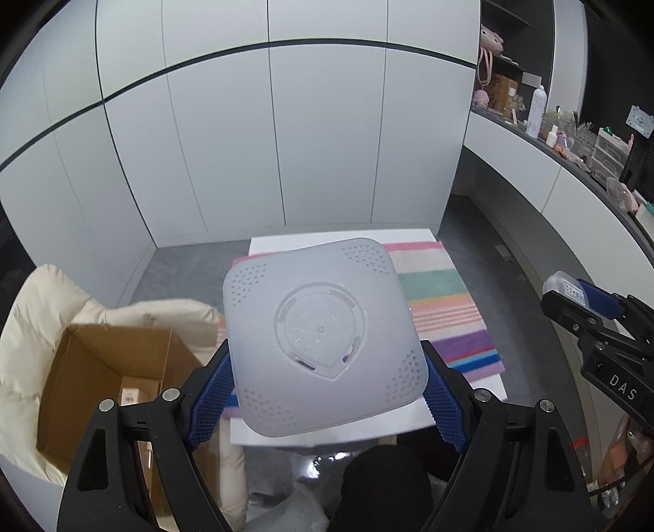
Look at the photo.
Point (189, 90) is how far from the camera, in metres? 0.74 meters
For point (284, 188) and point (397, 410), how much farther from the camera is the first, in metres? 0.79 meters
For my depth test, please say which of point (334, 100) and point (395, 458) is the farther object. point (334, 100)
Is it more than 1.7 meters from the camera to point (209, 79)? no
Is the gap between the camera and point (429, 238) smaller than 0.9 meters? yes
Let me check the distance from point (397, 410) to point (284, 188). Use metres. 1.09 meters
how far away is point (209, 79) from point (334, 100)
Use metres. 0.55 meters
